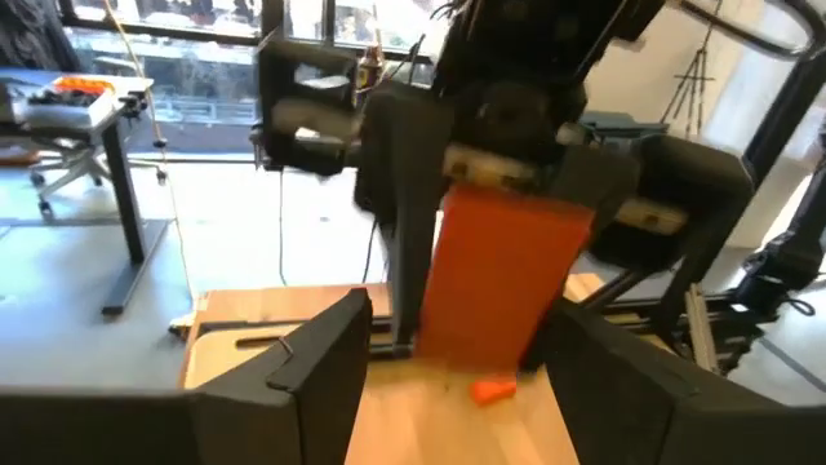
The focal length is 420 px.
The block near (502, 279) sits 1.9cm from the gripper's fingertips.
